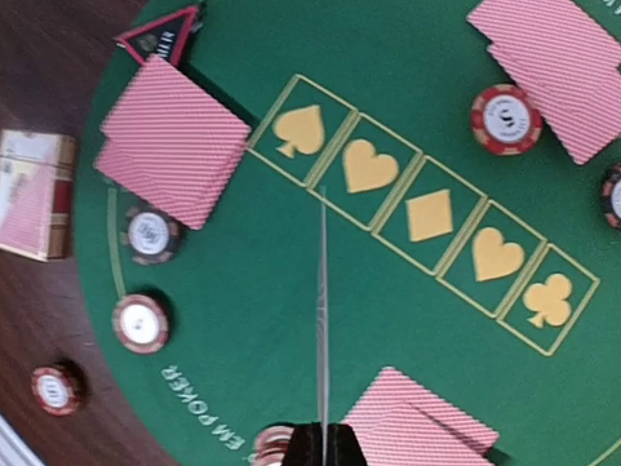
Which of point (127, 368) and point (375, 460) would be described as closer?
point (375, 460)

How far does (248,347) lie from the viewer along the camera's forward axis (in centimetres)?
26.4

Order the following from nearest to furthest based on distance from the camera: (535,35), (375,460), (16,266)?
1. (535,35)
2. (375,460)
3. (16,266)

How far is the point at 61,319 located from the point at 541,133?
35.5cm

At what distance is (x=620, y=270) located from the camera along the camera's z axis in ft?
0.73

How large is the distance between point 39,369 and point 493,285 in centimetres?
32.3

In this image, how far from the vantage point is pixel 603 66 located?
0.691 feet

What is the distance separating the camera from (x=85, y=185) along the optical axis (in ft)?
0.93

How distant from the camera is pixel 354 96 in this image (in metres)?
0.25

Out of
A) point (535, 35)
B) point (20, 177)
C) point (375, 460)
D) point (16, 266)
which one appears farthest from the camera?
point (16, 266)

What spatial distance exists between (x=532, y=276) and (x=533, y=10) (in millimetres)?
163

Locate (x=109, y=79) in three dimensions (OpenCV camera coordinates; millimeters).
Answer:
(-144, -108, 277)

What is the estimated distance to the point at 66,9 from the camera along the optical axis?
0.941 ft

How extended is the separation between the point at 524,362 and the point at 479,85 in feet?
0.55

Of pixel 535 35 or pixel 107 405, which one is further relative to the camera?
pixel 107 405

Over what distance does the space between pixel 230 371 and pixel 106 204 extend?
14.0 cm

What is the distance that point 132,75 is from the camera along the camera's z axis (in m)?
0.27

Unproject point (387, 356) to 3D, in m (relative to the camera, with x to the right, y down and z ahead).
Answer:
(0.045, 0.073, 0.250)

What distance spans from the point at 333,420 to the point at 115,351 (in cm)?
15.7

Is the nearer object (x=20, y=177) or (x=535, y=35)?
(x=535, y=35)

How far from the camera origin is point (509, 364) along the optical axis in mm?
237

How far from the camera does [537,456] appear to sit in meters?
0.23

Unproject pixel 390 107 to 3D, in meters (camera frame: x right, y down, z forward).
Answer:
(0.047, -0.073, 0.245)
